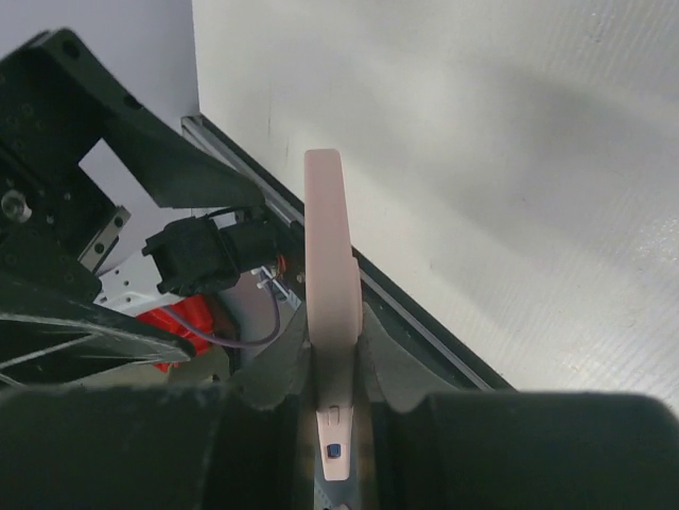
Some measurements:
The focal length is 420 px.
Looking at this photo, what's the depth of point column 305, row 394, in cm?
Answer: about 8.1 cm
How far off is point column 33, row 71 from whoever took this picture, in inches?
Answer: about 7.2 in
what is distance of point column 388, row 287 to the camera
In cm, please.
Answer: about 39.5 cm
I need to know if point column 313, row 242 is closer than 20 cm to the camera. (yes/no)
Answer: yes
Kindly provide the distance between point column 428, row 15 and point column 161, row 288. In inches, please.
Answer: about 14.0 in
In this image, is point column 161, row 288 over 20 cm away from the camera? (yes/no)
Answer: yes
